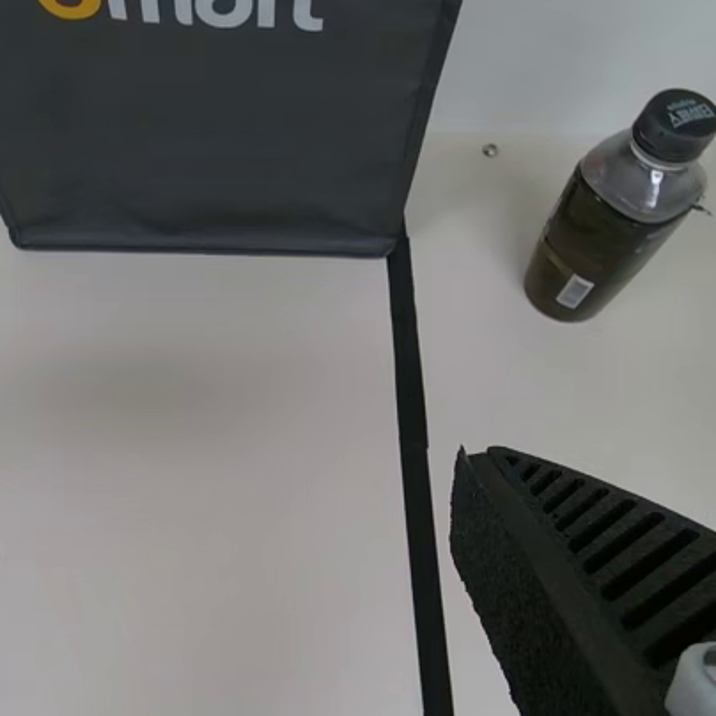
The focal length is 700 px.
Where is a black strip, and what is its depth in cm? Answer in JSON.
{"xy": [413, 443], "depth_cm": 47.1}
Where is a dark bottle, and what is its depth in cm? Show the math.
Pixel: (617, 210)
Edge pixels: (530, 301), (713, 103)
Size in the image = √((713 − 530)² + (301 − 103)²) = 270 px
True size ≈ 16.6 cm
Distance from the camera = focal length × true size / size in the image = 700 × 16.6 / 270 = 43.0 cm
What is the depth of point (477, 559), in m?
0.102
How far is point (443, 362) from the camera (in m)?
0.499
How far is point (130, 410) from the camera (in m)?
0.481
